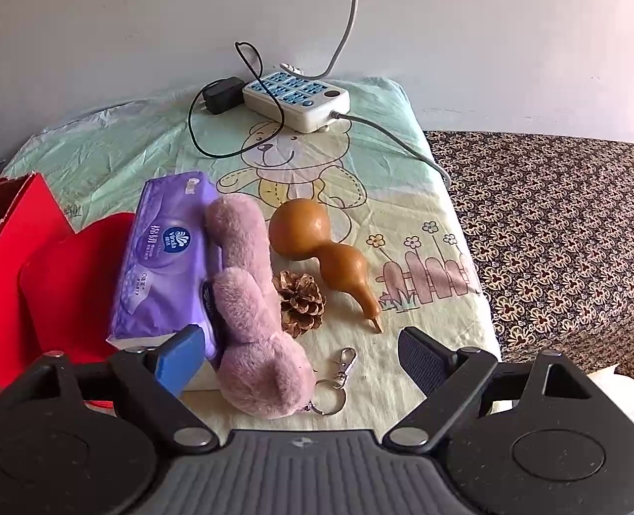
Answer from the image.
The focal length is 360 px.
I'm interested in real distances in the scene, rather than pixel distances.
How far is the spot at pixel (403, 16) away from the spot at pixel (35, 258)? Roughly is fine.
0.61 m
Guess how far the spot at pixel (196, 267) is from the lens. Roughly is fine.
0.22 m
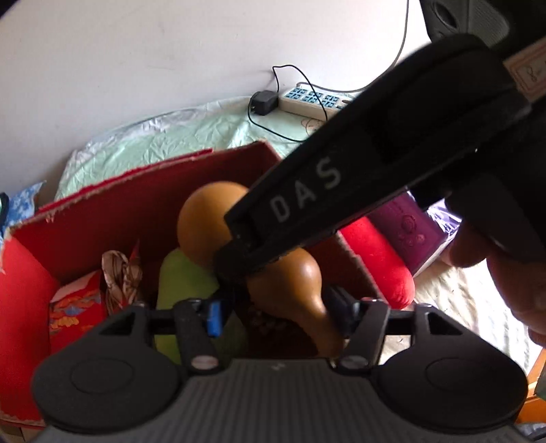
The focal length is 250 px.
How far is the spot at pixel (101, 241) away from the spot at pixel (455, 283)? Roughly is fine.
0.44 m
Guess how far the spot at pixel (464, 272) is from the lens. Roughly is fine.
0.30 m
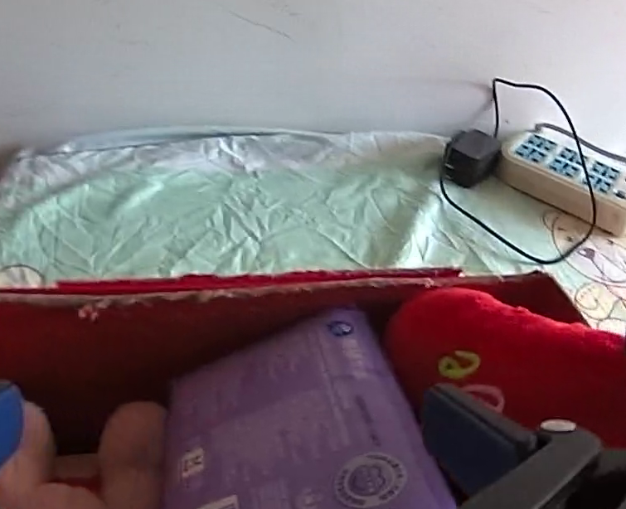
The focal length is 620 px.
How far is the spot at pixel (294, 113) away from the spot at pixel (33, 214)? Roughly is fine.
0.28 m
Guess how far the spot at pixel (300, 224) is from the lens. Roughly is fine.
0.52 m
